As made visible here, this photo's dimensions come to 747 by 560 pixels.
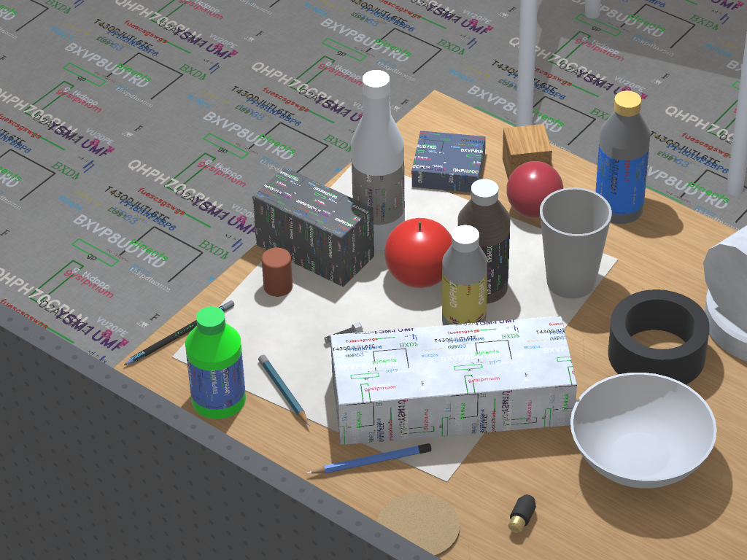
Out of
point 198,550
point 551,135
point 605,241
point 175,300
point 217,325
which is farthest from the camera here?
point 551,135

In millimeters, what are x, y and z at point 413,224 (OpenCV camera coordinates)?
(46, -63, 2433)

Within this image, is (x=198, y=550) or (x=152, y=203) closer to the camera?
(x=198, y=550)

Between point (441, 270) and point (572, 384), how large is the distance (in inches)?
9.46

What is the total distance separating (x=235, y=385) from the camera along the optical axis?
230.3 cm

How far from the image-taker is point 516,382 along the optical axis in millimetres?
2269

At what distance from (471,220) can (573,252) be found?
120mm

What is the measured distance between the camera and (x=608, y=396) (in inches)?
90.51

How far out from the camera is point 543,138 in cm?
257.4

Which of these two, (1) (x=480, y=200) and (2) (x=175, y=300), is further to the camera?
(2) (x=175, y=300)

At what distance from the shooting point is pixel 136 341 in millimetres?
3437

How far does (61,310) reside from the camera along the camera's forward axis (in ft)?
11.448

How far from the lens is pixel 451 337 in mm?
2318

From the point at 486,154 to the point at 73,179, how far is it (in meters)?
1.270

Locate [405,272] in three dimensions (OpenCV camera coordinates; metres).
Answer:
(0.036, -0.009, 2.423)

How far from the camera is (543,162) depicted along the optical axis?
2.524 meters

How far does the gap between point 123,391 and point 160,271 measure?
5.882ft

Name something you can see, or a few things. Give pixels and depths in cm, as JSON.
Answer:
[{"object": "bottle", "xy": [215, 365], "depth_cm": 226.8}, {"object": "bowl", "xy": [643, 429], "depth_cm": 229.9}]
